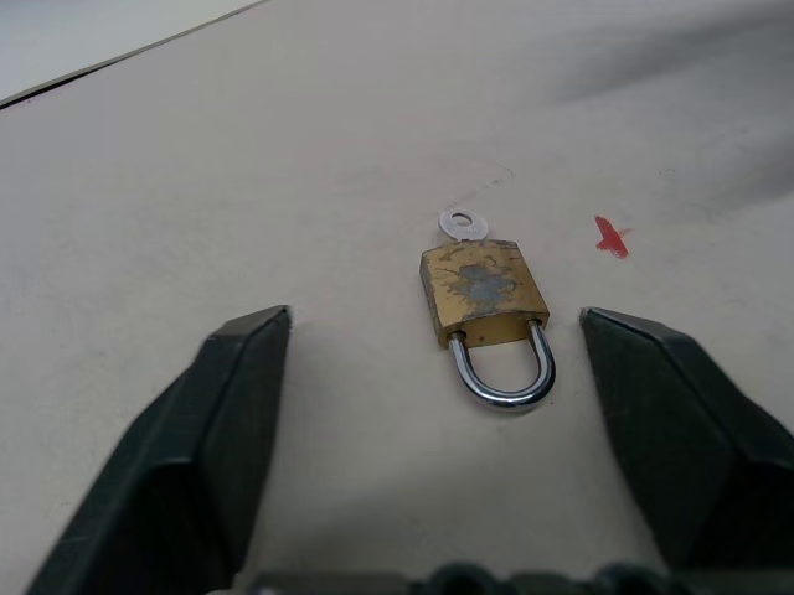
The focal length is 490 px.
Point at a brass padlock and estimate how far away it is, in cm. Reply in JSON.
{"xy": [483, 291], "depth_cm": 10.0}
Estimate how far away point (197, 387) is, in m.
0.067
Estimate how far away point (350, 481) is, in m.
0.083
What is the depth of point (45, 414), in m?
0.092
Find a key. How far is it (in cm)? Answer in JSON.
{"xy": [463, 226], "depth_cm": 12.3}
